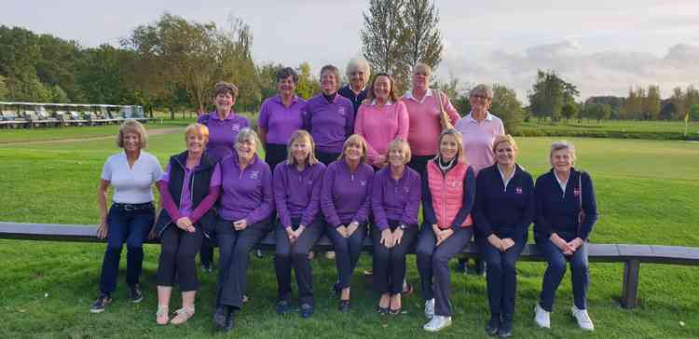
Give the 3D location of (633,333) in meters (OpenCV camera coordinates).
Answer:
(2.25, 1.30, 3.62)

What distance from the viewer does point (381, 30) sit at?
30.9 metres

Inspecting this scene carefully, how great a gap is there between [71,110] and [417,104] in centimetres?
4335

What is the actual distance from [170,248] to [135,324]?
0.64 meters

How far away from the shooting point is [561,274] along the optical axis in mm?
3809

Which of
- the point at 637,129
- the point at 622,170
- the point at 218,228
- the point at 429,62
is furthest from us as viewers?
the point at 637,129

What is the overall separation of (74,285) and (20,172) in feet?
19.1

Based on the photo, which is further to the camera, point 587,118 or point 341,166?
point 587,118

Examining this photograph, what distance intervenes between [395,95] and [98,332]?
3338 millimetres

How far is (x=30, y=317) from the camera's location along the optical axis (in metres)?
3.66

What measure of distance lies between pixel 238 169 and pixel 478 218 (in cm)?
224

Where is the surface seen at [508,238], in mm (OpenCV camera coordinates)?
(1382, 604, 3969)

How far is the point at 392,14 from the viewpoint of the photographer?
30.7 m

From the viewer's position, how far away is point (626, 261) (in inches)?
159

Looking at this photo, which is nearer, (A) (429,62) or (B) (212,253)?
(B) (212,253)

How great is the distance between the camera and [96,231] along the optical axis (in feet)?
14.0

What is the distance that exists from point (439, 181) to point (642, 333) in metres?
1.99

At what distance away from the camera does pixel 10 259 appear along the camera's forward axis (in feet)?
15.7

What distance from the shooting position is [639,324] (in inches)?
148

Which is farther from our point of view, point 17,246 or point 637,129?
point 637,129

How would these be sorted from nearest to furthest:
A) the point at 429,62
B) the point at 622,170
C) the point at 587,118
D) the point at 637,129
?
1. the point at 622,170
2. the point at 429,62
3. the point at 637,129
4. the point at 587,118

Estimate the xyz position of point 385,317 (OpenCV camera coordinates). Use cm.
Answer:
(31, 126, 389)

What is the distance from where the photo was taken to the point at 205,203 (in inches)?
161
